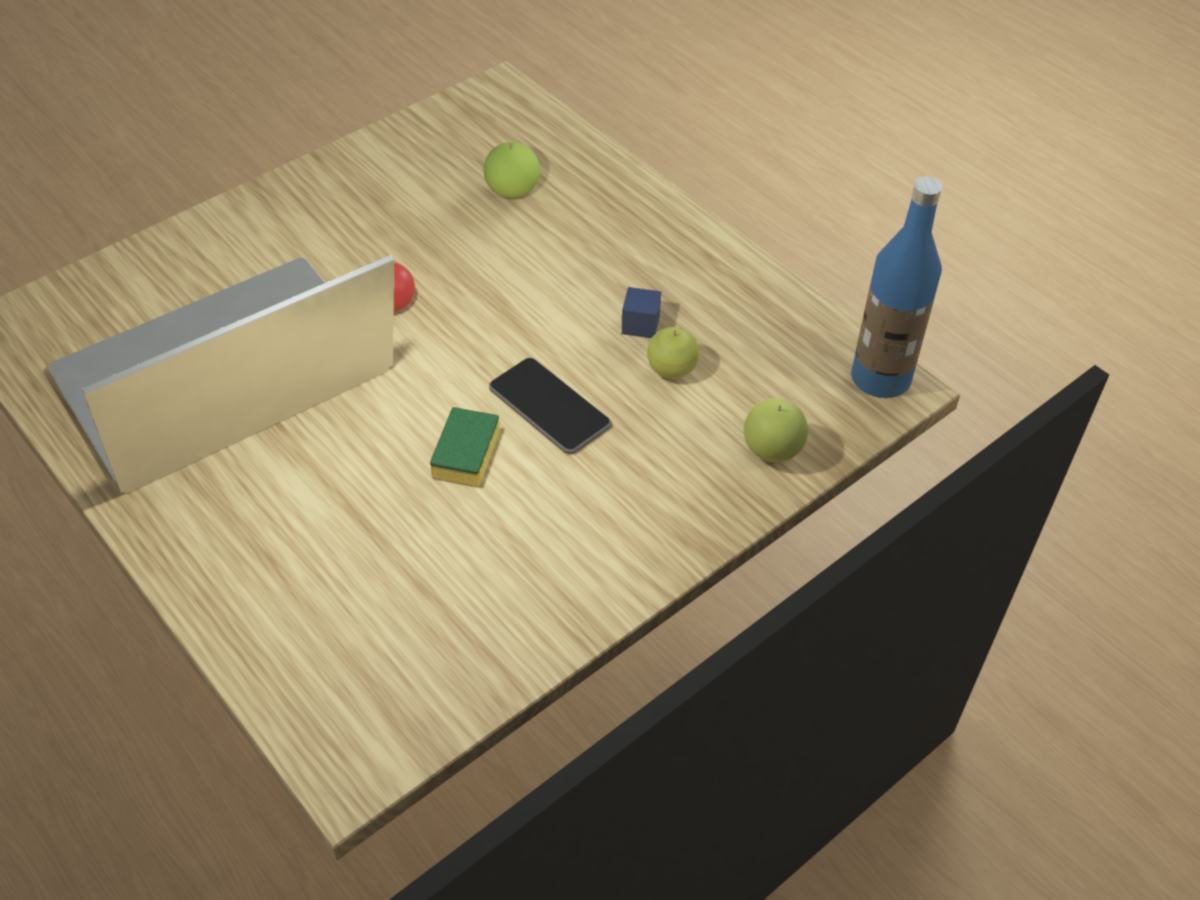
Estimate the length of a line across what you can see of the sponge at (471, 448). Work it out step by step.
Actual span ≈ 6.5 cm
Edge pixels: (440, 437), (490, 455)
Apparent span = sqrt((490 - 440)^2 + (455 - 437)^2) = 53 px
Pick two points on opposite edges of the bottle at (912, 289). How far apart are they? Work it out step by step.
Actual span ≈ 7.5 cm
Edge pixels: (871, 279), (935, 295)
Apparent span = sqrt((935 - 871)^2 + (295 - 279)^2) = 66 px
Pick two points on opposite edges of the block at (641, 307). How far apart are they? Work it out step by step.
Actual span ≈ 6.1 cm
Edge pixels: (637, 336), (644, 289)
Apparent span = sqrt((644 - 637)^2 + (336 - 289)^2) = 48 px
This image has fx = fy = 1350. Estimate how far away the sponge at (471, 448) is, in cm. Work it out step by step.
Depth = focal length * actual span / apparent span = 1350 * 6.5 / 53 = 165.6 cm
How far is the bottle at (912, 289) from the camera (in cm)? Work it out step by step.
Depth = focal length * actual span / apparent span = 1350 * 7.5 / 66 = 153.4 cm
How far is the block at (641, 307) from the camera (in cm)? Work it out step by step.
Depth = focal length * actual span / apparent span = 1350 * 6.1 / 48 = 171.6 cm
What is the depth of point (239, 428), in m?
1.590
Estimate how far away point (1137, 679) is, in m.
2.163
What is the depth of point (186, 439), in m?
1.541
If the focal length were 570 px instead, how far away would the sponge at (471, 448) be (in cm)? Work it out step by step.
Depth = focal length * actual span / apparent span = 570 * 6.5 / 53 = 69.9 cm
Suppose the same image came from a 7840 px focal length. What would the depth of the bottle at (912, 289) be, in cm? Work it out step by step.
Depth = focal length * actual span / apparent span = 7840 * 7.5 / 66 = 890.9 cm
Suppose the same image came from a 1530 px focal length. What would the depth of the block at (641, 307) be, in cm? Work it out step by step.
Depth = focal length * actual span / apparent span = 1530 * 6.1 / 48 = 194.4 cm
